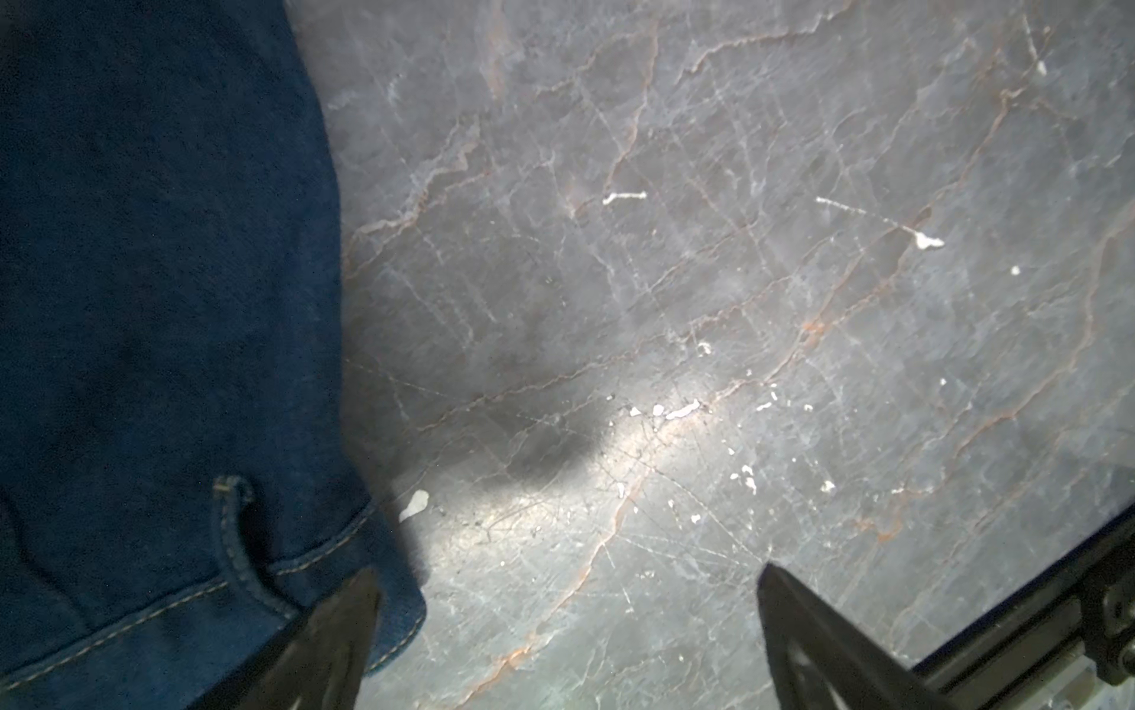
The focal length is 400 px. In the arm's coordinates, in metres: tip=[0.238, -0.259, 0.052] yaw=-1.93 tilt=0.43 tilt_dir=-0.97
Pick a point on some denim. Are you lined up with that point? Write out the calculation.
Denim: pixel (187, 509)
Going straight down, the gripper lands at: (534, 501)
Gap right in the image ≈ -0.094 m
Gap up in the image ≈ 0.012 m (measured parallel to the ground, though from here the point appears below the landing spot)
Image right, in the arm's axes = (cos(yaw), sin(yaw)) = (cos(-1.93), sin(-1.93)) = (-0.352, -0.936)
Image up, in the arm's axes = (-sin(yaw), cos(yaw)) = (0.936, -0.352)
Move = gap right · image right + gap up · image up = -0.094 · (-0.352, -0.936) + 0.012 · (0.936, -0.352) = (0.044, 0.084) m
New position = tip + move = (0.238, -0.259) + (0.044, 0.084) = (0.282, -0.175) m
Length of the move = √(0.044² + 0.084²) = 0.095 m
Lined up (within 0.02 m)? 0.095 ≥ 0.02, so no
